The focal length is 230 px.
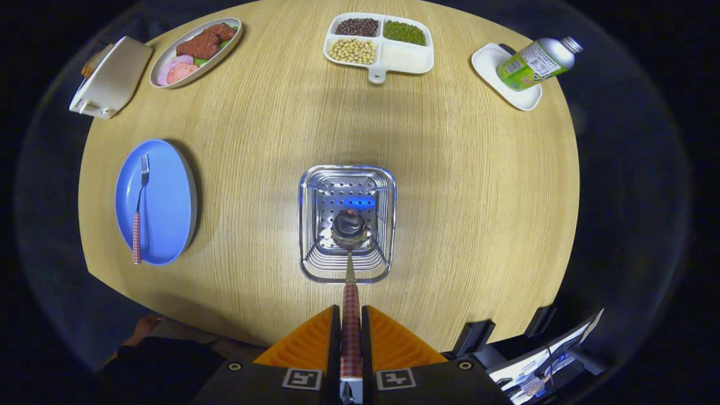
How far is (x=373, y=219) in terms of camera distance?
0.25 m

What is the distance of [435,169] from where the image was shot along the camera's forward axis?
268 mm

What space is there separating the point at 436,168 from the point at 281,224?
0.20m

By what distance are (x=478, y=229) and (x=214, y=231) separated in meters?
0.35

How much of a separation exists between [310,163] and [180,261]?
0.867 feet

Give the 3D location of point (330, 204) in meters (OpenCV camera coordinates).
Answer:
(-0.032, 0.002, 0.245)

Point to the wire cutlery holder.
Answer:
[349,268]

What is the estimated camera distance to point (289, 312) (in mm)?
268

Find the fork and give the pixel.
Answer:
(137,216)

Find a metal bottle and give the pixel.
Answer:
[538, 62]

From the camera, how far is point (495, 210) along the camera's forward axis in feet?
0.90

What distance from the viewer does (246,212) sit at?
0.863 ft

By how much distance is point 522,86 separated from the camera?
0.24 metres

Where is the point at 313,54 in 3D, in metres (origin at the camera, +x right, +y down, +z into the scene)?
(-0.064, -0.244, 0.261)

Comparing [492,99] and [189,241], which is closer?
[189,241]

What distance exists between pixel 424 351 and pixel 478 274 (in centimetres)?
23.9

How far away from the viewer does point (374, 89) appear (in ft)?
0.86

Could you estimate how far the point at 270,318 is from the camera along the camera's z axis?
0.880 ft

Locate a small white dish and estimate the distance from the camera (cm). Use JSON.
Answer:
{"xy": [494, 66], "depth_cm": 26.1}

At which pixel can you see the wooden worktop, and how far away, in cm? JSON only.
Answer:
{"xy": [459, 185], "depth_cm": 27.0}

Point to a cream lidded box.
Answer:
(111, 79)
